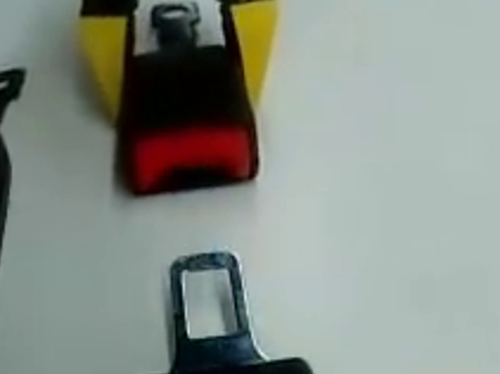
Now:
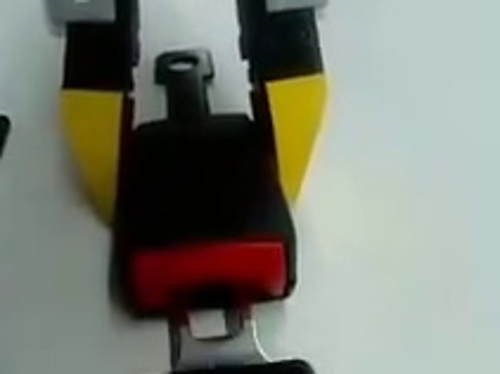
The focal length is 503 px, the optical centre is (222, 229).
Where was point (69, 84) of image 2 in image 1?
[87, 13]
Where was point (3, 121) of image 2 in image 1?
[19, 73]
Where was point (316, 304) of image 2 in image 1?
[289, 184]
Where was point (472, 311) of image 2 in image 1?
[426, 189]
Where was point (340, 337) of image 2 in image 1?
[310, 206]
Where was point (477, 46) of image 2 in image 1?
[434, 2]
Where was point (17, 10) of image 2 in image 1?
out of view
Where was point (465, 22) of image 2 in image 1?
out of view
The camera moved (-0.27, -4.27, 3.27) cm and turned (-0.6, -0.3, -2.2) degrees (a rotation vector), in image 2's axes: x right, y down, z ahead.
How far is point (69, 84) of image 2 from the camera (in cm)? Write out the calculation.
Match in image 1: (87, 13)
Lens distortion: too large to triangulate
Depth by eye ≈ 15.4 cm
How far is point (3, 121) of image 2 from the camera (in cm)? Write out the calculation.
Match in image 1: (19, 73)
Lens distortion: too large to triangulate
Depth by eye ≈ 21.9 cm
